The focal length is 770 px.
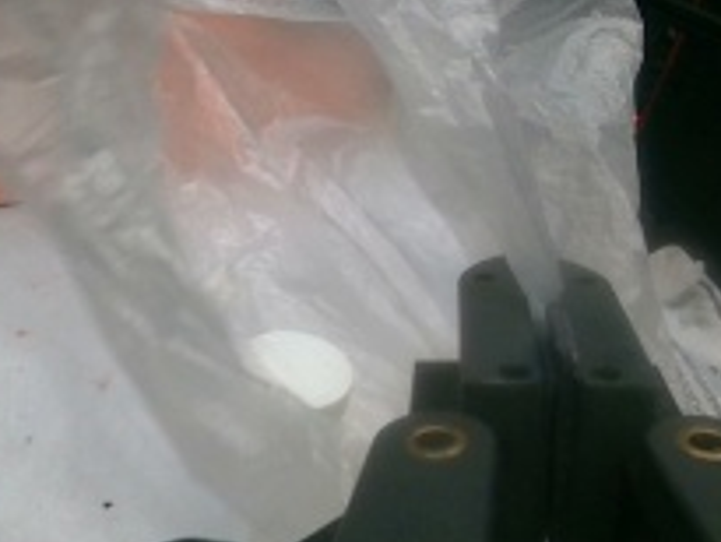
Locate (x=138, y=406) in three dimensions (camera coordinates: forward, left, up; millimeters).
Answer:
(310, 85, -53)

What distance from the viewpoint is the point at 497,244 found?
119 millimetres

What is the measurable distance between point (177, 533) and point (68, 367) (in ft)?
0.302

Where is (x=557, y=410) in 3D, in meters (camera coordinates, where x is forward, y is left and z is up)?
(0.083, -0.022, -0.015)

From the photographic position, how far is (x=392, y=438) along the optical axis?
72 millimetres

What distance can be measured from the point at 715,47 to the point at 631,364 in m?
1.152

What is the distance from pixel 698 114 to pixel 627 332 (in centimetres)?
195.9

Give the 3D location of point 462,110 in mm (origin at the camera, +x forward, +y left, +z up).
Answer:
(122, -17, 26)

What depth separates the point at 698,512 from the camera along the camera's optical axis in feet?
0.191

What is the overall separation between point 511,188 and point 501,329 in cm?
3.1

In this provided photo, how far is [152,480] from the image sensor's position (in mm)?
281

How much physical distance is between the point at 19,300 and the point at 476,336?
11.96 inches

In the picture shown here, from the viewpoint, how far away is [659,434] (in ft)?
0.228

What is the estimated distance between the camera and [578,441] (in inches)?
3.04

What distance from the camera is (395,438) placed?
2.85 inches

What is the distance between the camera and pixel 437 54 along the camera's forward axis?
12.9 centimetres

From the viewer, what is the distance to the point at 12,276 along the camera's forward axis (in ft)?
1.189
